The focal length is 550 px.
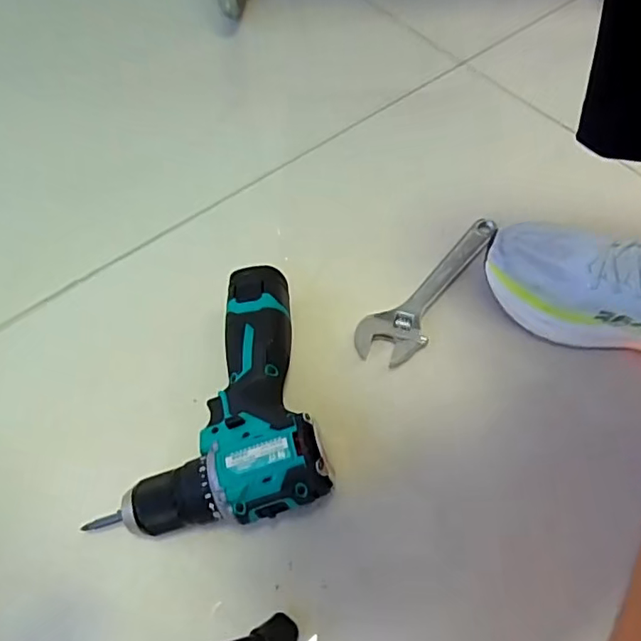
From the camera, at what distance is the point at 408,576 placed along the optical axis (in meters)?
0.401

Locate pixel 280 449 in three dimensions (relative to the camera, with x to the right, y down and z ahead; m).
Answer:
(-0.028, 0.089, 0.380)

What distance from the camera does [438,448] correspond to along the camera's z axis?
17.56 inches

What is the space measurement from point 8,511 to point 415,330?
14.30 inches

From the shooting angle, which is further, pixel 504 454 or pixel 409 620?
pixel 504 454

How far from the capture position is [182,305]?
543 millimetres

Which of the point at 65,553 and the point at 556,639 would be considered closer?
the point at 556,639

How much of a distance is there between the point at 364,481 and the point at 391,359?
4.25 inches

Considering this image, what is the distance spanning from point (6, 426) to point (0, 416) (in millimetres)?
11

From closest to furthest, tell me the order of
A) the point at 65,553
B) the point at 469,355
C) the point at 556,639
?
the point at 556,639
the point at 65,553
the point at 469,355

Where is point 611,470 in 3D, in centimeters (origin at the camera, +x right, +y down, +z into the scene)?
(21.7, 11.2, 41.3)

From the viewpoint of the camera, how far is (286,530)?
1.363 ft

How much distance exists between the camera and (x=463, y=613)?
15.21 inches

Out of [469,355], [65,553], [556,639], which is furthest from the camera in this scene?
[469,355]

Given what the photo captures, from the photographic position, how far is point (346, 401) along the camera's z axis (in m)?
0.461

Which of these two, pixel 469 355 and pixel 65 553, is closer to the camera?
pixel 65 553

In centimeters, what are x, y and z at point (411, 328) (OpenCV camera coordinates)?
(8.2, 0.7, 49.4)

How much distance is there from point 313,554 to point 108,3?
2.665 feet

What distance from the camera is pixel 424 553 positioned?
1.335 ft

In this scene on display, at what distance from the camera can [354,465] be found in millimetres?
439

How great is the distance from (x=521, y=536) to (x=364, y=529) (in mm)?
114

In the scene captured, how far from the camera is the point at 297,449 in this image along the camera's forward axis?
1.260 feet

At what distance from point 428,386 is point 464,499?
0.318 feet
